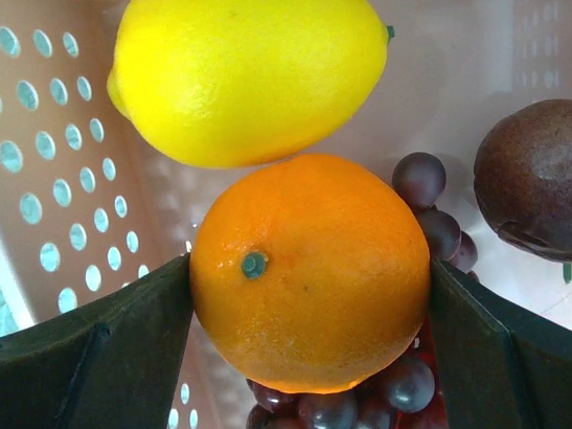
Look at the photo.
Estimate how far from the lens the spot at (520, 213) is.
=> Roughly 15.0 cm.
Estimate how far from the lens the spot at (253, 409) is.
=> Roughly 17.0 cm.
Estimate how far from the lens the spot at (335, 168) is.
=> Roughly 13.0 cm.
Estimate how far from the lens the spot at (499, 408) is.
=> Roughly 8.0 cm.
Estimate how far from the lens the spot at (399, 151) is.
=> Roughly 18.9 cm.
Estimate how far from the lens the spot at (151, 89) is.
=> Roughly 13.5 cm.
